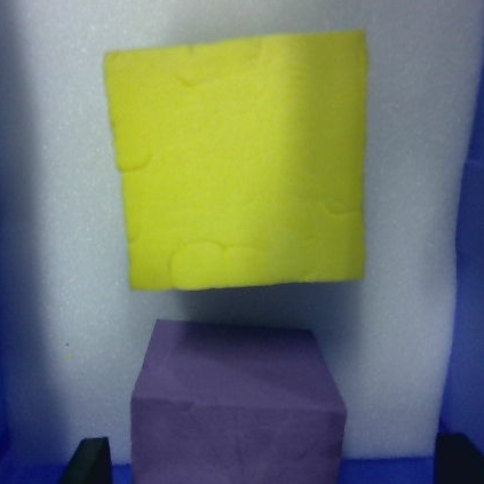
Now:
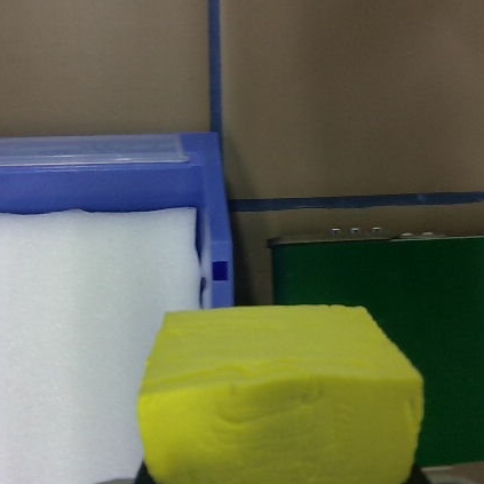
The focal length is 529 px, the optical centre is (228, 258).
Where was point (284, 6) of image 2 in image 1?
out of view
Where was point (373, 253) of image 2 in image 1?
out of view
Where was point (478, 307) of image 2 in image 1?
out of view
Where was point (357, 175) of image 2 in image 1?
out of view
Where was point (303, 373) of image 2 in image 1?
moved
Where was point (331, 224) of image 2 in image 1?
out of view
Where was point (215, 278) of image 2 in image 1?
out of view
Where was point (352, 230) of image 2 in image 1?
out of view
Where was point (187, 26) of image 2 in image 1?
out of view
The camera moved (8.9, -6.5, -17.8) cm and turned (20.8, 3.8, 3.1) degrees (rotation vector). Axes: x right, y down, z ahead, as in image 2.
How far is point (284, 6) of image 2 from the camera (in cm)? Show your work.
Same point in image 1: out of view, so can't triangulate
Estimated depth ~ 43.7 cm
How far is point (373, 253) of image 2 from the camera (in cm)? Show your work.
Same point in image 1: out of view, so can't triangulate
Estimated depth ~ 35.0 cm
